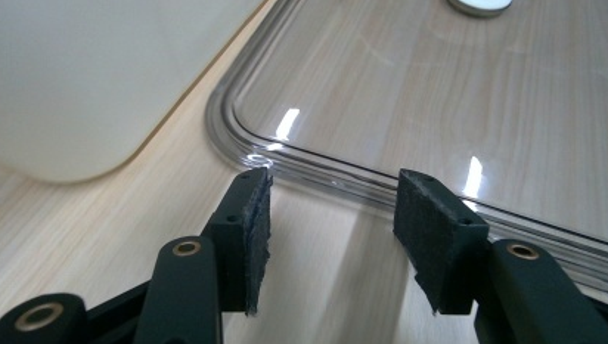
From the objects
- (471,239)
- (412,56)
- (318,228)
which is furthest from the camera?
(412,56)

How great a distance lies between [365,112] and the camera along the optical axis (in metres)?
0.139

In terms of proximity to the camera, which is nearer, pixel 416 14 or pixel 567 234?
pixel 567 234

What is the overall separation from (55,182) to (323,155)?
0.328ft

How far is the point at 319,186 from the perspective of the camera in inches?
4.71

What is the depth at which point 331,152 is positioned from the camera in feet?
0.419

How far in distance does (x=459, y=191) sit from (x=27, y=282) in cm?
14.8

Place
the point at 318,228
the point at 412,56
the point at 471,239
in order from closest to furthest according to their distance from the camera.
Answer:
the point at 471,239 → the point at 318,228 → the point at 412,56

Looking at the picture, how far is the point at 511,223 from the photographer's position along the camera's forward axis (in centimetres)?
11.2

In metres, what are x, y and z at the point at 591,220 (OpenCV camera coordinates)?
(0.103, 0.018, 0.114)

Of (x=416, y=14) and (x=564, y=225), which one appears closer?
(x=564, y=225)

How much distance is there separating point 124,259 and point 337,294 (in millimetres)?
70

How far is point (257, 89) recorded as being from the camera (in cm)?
14.4

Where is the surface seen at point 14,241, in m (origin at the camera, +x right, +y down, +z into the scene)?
(-0.096, 0.023, 0.106)

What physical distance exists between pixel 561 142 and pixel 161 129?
0.543 ft

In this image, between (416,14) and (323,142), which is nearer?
(323,142)

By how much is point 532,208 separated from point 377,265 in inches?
2.47

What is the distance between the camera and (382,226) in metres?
0.112

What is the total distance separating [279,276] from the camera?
102 millimetres

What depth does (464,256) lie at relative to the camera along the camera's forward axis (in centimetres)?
6.6

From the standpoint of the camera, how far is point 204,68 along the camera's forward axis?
149 mm

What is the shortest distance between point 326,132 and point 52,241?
0.105 metres

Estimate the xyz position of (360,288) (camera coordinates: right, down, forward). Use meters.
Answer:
(0.018, 0.037, 0.101)
